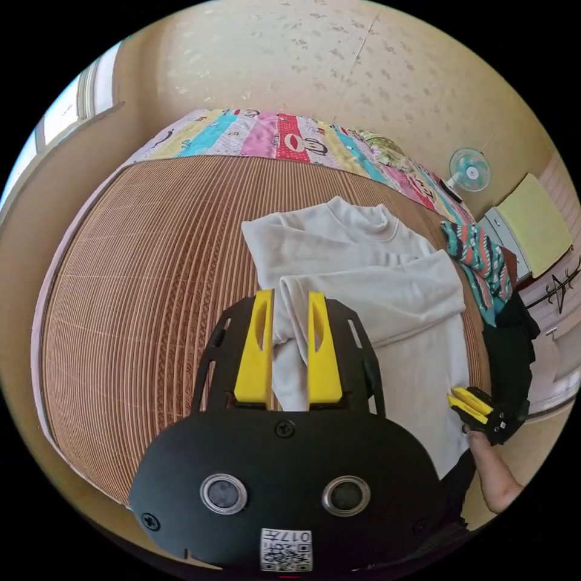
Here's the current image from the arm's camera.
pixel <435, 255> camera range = 37 centimetres
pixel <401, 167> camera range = 77 centimetres
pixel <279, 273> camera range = 28 centimetres
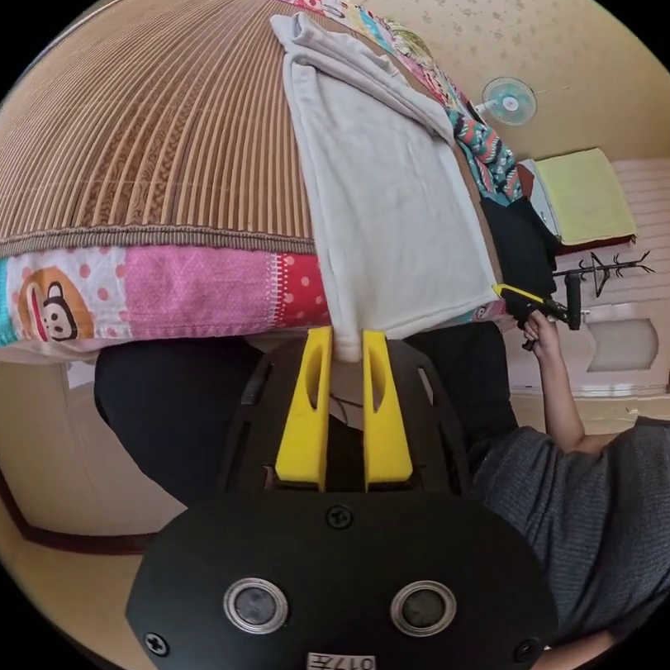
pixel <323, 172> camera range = 23 centimetres
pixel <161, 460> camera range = 16 centimetres
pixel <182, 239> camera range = 17 centimetres
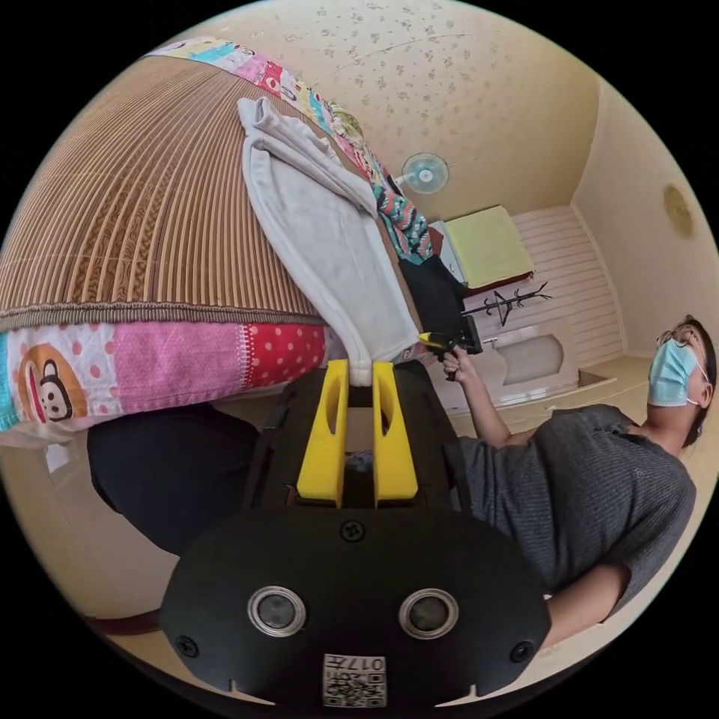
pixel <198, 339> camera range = 17 centimetres
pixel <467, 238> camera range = 237 centimetres
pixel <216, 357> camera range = 19 centimetres
